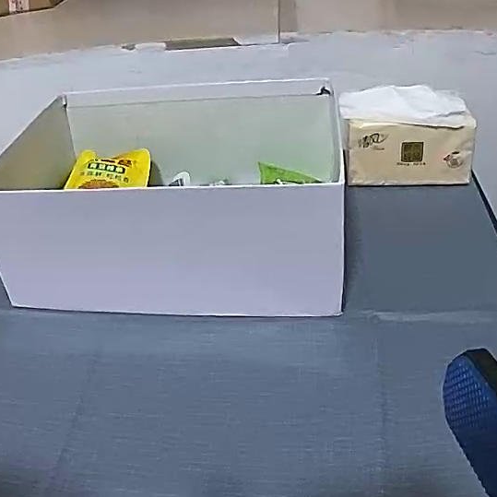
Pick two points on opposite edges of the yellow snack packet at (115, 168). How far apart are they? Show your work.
Actual size ≈ 8.0 cm
Edge pixels: (71, 170), (150, 168)
Size in the image = √((150 - 71)² + (170 - 168)²) = 79 px
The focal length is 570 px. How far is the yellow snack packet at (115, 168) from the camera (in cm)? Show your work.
Distance from the camera = focal length × actual size / size in the image = 570 × 8.0 / 79 = 57.7 cm
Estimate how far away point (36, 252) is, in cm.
43.4
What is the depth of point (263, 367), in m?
0.39
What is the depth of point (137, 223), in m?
0.40
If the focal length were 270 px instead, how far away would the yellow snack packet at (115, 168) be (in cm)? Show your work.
Distance from the camera = focal length × actual size / size in the image = 270 × 8.0 / 79 = 27.3 cm
